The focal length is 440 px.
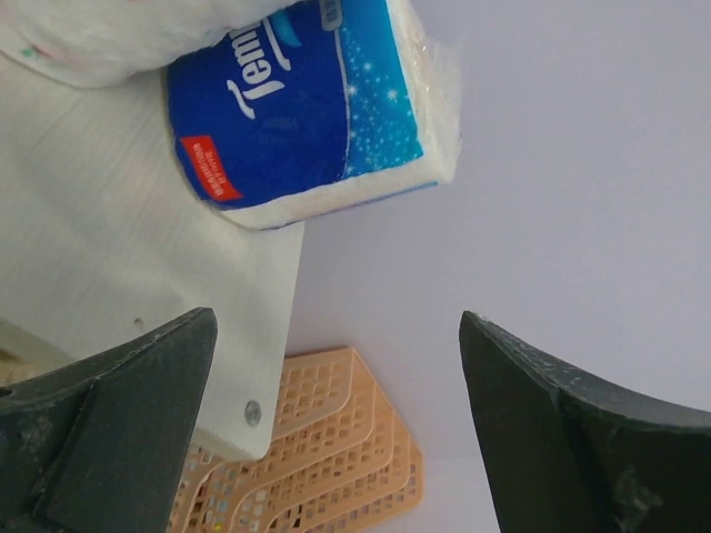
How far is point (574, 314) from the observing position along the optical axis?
18.87 inches

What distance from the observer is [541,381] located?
0.288ft

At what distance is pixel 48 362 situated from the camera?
13.2 cm

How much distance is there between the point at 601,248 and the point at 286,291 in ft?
1.022

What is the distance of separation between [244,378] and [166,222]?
0.267 feet

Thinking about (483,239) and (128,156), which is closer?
(128,156)

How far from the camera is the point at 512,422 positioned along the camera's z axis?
10.1cm

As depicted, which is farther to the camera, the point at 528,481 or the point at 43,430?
the point at 528,481

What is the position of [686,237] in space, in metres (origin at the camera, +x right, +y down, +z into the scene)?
(0.300, -0.029, 0.389)

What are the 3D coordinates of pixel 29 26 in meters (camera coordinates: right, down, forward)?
(-0.106, -0.079, 0.141)

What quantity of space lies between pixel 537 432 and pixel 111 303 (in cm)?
13.8

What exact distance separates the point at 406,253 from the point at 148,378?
1.146 feet

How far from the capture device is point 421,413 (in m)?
0.671

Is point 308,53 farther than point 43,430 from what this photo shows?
Yes

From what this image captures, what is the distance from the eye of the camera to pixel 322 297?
1.615ft

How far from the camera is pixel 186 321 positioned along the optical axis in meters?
0.129

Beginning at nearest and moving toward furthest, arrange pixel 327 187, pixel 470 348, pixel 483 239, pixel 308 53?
pixel 470 348 < pixel 308 53 < pixel 327 187 < pixel 483 239

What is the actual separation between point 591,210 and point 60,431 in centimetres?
40.8

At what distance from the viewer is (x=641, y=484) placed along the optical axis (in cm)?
5.8

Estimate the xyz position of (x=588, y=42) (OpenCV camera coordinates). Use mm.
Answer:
(154, -149, 283)

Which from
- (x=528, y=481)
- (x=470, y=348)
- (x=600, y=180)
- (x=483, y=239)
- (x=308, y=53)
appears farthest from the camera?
(x=483, y=239)

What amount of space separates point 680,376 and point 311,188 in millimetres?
583

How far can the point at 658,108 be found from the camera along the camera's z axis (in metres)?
0.310
